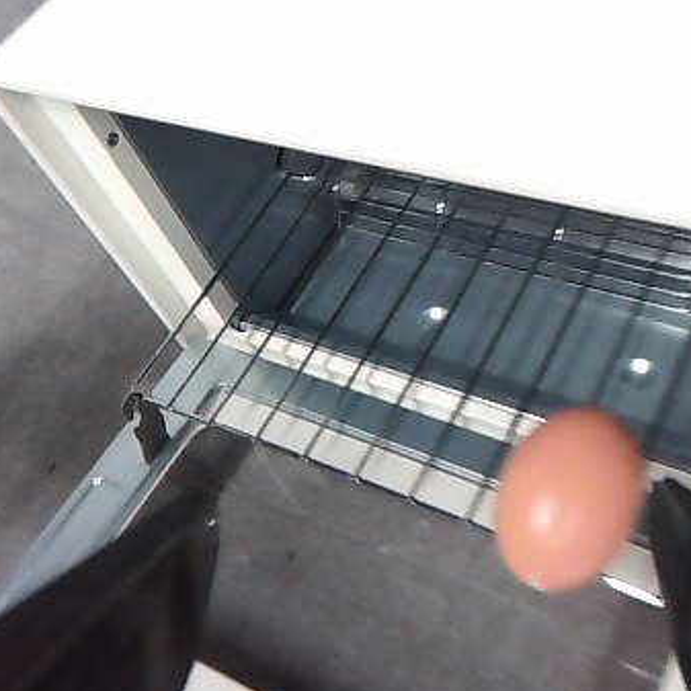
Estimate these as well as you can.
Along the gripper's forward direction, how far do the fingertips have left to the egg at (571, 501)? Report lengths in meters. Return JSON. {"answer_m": 0.145}
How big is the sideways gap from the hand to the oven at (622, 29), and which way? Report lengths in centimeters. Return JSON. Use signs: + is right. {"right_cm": 5.1}
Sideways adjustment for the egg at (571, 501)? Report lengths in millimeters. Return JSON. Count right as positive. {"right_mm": 43}
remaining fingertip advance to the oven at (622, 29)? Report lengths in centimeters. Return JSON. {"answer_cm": 15.7}
